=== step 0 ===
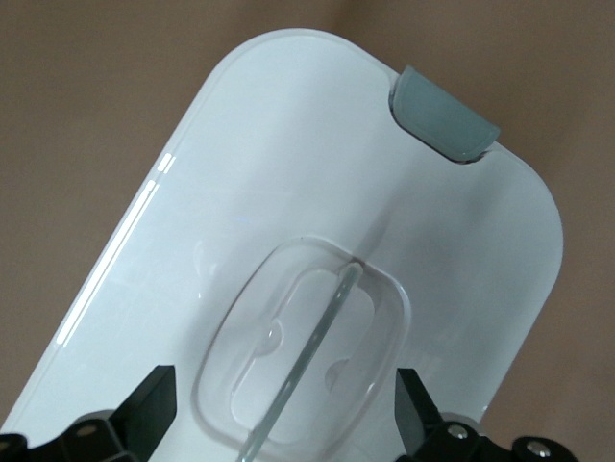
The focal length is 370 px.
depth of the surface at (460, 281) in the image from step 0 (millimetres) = 223
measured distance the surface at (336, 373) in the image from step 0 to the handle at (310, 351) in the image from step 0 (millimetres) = 22
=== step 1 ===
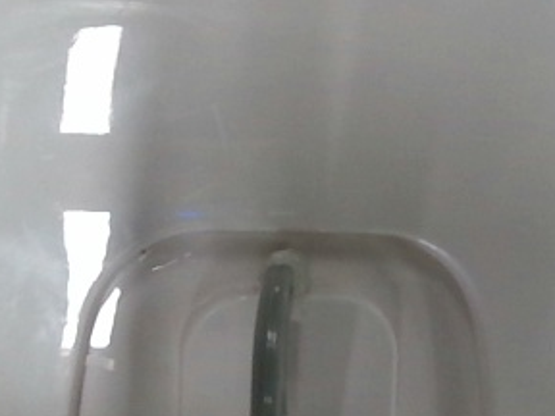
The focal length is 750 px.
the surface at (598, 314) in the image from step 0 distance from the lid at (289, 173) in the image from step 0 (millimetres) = 360
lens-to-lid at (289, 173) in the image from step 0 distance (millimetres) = 207
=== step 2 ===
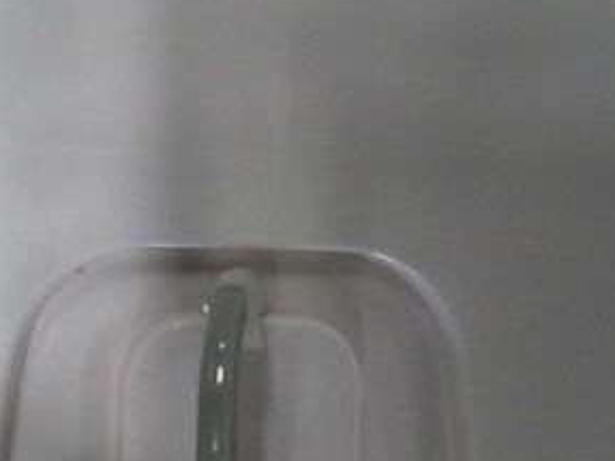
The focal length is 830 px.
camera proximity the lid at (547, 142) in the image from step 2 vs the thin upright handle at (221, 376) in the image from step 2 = thin upright handle
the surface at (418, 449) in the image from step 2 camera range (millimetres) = 198
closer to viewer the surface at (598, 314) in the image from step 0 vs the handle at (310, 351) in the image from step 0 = handle at (310, 351) in the image from step 0
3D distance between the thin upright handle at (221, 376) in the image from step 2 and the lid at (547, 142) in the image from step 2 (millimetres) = 94
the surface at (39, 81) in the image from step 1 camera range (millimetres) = 169
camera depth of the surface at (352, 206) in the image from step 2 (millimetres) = 192
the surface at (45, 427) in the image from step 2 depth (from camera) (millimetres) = 185
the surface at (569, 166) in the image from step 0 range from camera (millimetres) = 355
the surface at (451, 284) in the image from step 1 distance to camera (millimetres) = 180
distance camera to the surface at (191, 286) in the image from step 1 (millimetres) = 178
